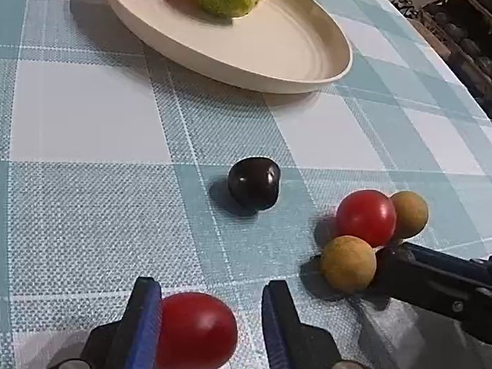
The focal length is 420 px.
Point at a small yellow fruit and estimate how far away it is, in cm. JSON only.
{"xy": [350, 261], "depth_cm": 18.0}
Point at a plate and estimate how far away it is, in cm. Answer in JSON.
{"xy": [289, 44], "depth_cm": 32.6}
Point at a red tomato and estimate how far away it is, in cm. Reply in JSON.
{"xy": [197, 341], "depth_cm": 12.6}
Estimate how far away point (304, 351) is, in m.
0.088
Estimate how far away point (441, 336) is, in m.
0.198
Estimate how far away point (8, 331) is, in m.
0.129
